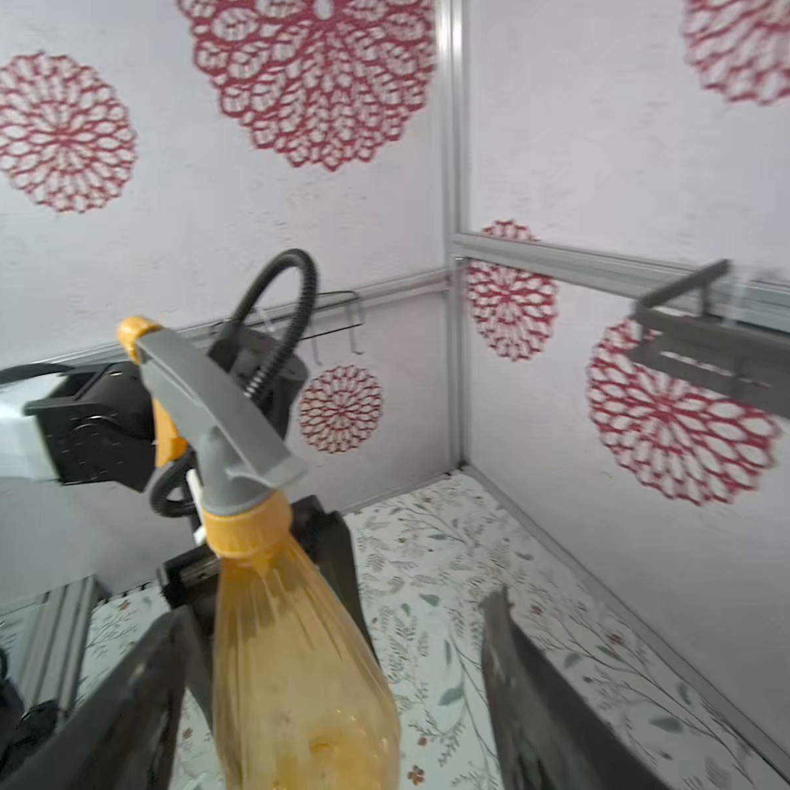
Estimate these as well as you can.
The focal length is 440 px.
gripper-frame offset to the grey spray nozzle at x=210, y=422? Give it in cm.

Left by 4.0 centimetres; up by 1.7 centimetres; forward by 5.6 centimetres.

